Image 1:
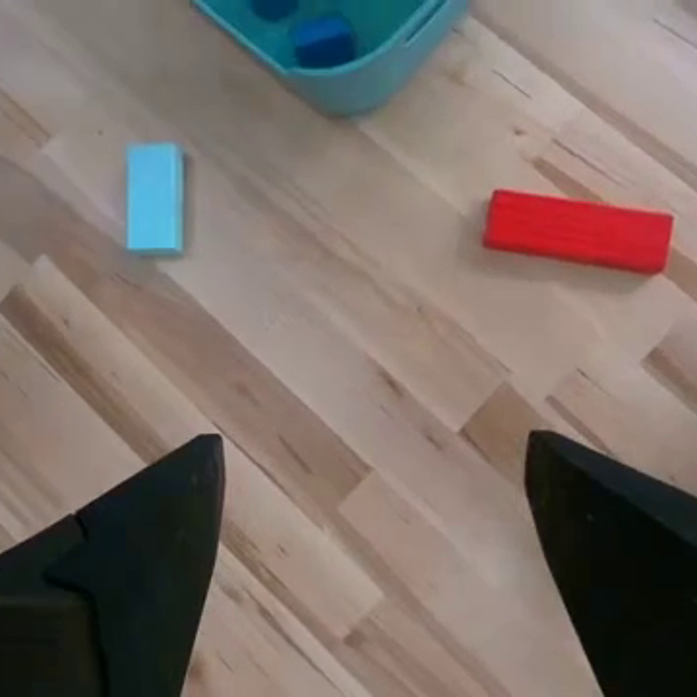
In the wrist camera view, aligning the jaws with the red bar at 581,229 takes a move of 5 inches to the right and 0 inches up.
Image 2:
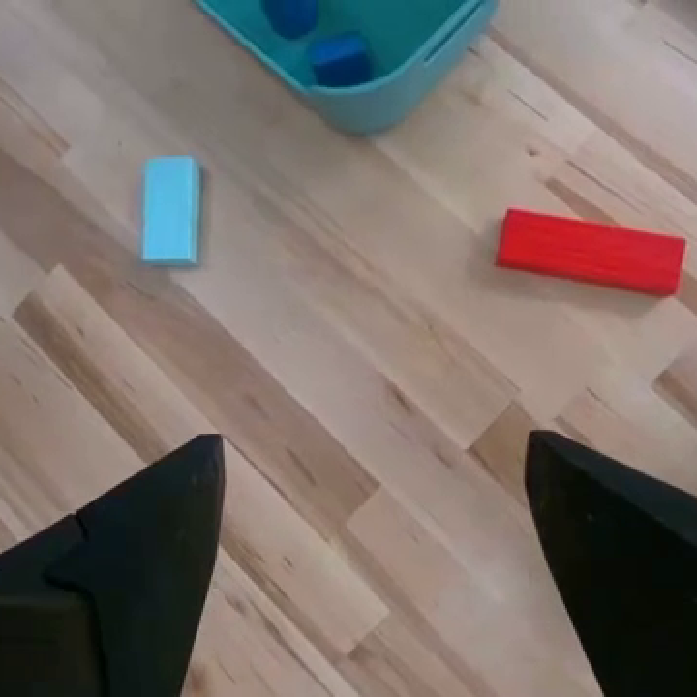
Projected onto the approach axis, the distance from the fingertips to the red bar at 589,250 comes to 9 inches.
